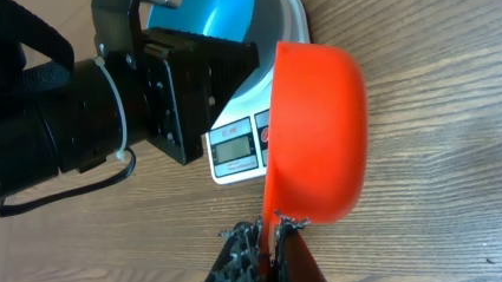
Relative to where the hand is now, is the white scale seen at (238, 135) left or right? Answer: Left.
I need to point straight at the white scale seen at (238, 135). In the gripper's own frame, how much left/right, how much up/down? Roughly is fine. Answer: Left by 43 millimetres / down by 133 millimetres.
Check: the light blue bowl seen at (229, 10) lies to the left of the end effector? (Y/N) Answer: Y.
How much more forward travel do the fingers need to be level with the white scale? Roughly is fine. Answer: 292 millimetres.
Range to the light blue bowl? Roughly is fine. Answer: 429 millimetres.
